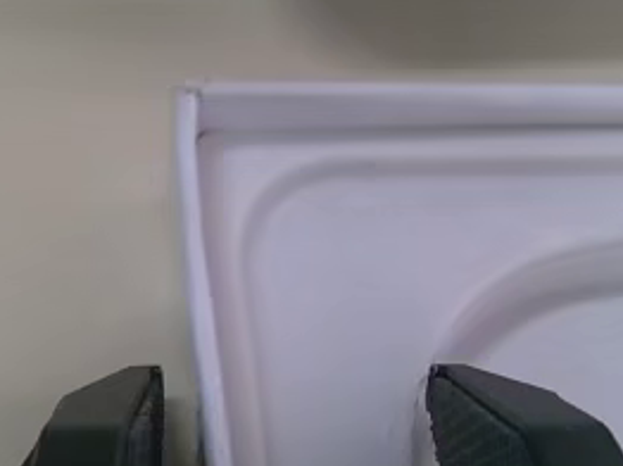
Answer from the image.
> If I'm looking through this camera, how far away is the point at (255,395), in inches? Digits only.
3.8
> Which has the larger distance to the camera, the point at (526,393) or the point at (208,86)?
point at (208,86)
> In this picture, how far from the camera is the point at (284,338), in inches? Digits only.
4.0
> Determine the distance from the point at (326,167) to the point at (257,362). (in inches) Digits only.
1.0
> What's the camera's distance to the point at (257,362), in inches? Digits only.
3.9
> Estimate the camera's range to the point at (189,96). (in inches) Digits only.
4.2
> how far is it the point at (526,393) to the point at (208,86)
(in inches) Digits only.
1.9
